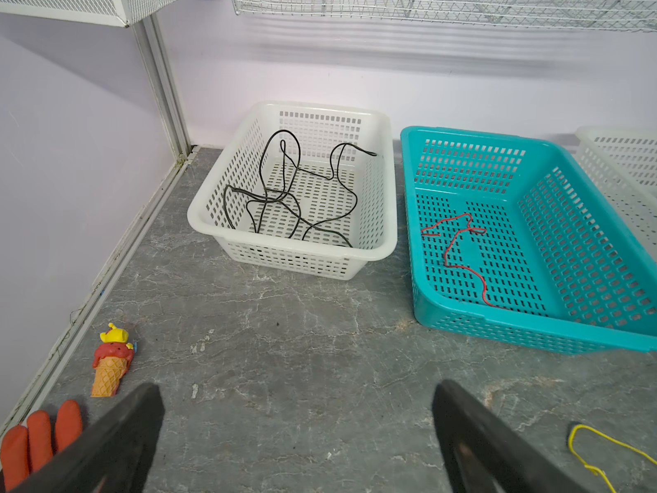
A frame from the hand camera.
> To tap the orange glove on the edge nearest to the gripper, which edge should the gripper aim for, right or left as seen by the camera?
right
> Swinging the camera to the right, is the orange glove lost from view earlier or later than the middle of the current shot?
earlier
